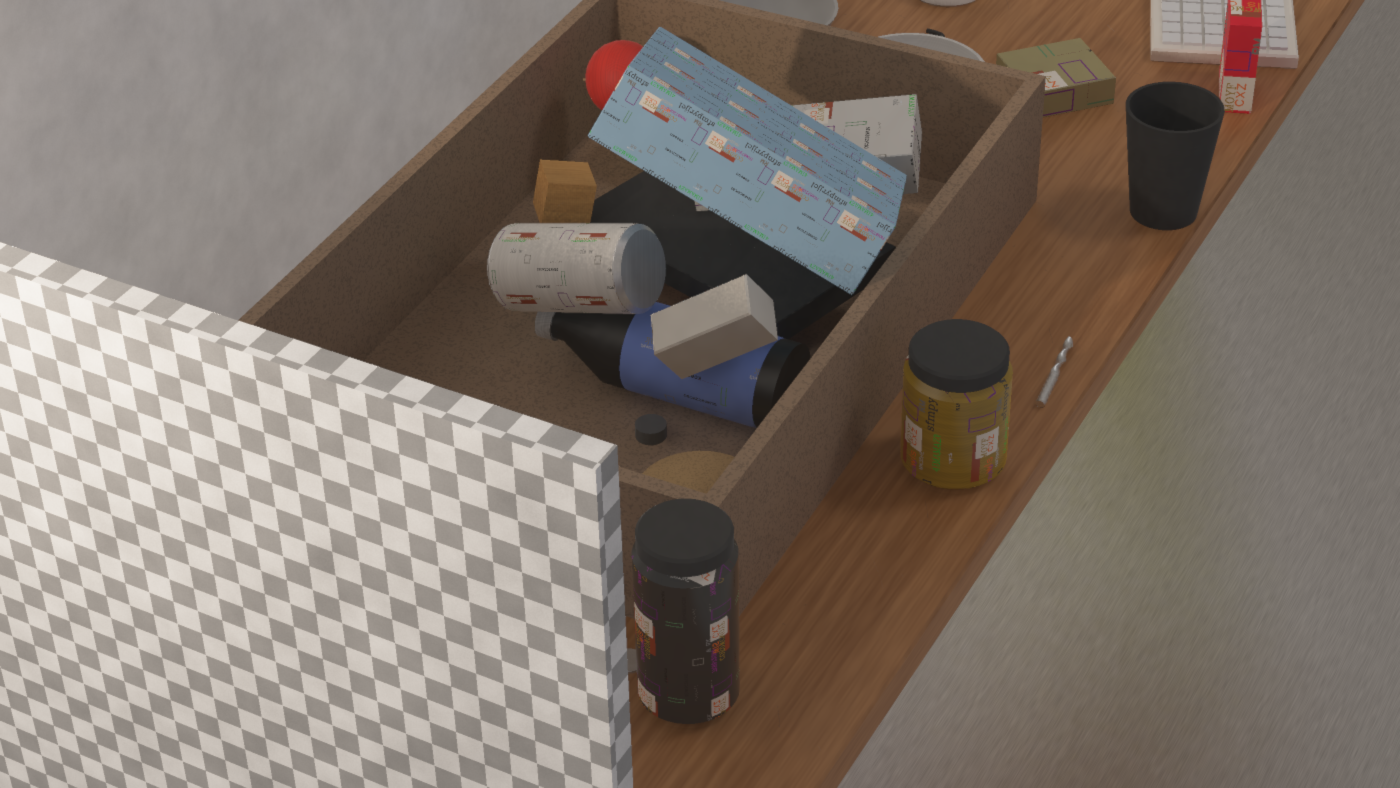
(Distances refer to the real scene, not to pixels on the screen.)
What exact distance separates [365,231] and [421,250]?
9.4cm

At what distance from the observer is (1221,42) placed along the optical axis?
7.647 feet

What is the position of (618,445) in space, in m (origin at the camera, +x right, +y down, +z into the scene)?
(-0.060, 0.038, 1.911)

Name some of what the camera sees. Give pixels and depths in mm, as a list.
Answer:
- block (714, 327): 1835 mm
- jar (956, 404): 1813 mm

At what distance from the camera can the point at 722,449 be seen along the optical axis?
1.91m

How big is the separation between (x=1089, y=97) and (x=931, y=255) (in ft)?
1.31

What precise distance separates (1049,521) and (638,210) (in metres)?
1.07

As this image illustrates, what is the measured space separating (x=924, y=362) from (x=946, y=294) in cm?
19.7

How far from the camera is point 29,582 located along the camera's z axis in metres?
1.46

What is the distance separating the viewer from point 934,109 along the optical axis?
2.14m

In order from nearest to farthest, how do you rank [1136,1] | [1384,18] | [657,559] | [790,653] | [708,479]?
[657,559], [790,653], [708,479], [1136,1], [1384,18]

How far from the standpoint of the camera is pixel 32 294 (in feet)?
4.29

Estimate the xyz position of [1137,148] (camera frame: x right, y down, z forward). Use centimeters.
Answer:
(35.3, -19.8, 208.6)

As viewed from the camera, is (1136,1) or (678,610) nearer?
(678,610)

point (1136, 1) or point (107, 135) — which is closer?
point (107, 135)

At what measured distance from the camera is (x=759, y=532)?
1758mm

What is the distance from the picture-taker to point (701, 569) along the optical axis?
160.2cm

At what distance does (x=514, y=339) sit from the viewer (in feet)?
6.62
